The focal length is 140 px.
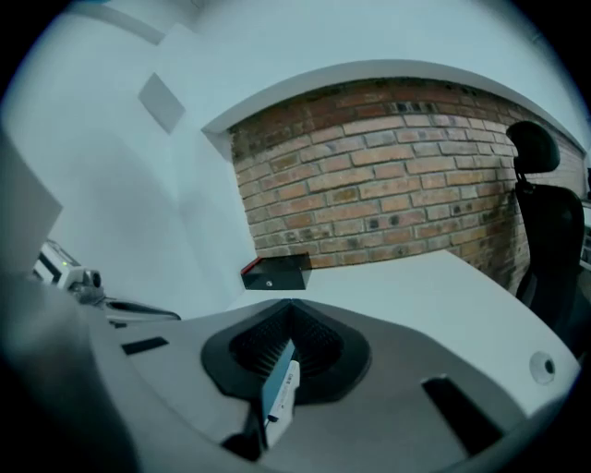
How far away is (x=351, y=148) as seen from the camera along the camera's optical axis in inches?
17.05

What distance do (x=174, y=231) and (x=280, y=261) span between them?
374mm

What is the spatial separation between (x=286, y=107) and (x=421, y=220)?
68.4 centimetres

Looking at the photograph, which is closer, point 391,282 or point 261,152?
point 391,282

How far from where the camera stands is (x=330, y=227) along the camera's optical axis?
51.4cm

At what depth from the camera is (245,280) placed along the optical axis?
49.8 centimetres

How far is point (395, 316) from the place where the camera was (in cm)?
23.6

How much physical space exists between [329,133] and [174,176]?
0.544m

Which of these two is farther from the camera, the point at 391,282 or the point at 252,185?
the point at 252,185

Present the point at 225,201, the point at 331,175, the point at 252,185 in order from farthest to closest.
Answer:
the point at 252,185
the point at 225,201
the point at 331,175

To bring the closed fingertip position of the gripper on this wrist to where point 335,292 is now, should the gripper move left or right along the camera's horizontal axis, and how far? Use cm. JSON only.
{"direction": "right", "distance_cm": 13.0}

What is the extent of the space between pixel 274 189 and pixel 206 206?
26.6 cm

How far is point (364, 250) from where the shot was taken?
49.5 cm

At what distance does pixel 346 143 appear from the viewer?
1.422ft

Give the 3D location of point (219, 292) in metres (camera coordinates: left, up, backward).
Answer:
(0.249, -0.201, -0.407)

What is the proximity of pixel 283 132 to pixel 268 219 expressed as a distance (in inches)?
14.23

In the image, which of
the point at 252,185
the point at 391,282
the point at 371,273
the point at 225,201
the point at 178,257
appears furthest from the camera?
the point at 252,185

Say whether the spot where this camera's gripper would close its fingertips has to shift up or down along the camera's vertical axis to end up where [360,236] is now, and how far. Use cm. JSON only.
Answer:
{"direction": "up", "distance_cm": 3.8}

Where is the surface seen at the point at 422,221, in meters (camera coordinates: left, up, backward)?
(-0.477, 0.040, -0.408)

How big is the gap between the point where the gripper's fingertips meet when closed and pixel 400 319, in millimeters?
293

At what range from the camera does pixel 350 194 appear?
1.542 ft

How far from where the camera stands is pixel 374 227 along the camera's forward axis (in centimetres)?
46.8

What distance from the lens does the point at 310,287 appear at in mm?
442

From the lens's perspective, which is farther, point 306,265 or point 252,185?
point 252,185

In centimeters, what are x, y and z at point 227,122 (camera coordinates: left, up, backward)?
(26.6, 43.7, -43.7)

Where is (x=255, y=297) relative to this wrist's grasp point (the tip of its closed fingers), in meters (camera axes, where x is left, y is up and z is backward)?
(0.128, -0.175, -0.337)

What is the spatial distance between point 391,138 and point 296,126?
358mm
